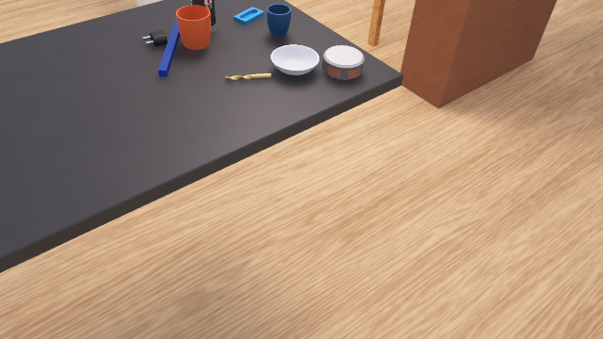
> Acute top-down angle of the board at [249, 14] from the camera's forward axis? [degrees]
34°
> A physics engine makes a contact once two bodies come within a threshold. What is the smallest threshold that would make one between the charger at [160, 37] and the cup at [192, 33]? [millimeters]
29 mm
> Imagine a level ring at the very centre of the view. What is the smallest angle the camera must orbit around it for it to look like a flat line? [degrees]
43°
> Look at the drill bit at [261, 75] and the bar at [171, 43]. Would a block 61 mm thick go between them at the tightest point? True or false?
True
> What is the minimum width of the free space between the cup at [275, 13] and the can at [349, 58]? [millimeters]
130 mm
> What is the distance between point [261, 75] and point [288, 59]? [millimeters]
89 mm
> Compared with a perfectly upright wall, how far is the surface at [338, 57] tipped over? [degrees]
90°
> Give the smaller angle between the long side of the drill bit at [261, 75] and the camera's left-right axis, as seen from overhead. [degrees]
10°
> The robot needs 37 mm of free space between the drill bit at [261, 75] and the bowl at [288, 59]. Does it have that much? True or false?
False
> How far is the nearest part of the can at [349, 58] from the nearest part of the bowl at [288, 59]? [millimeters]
8 mm
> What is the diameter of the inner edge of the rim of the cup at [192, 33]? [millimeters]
66 mm
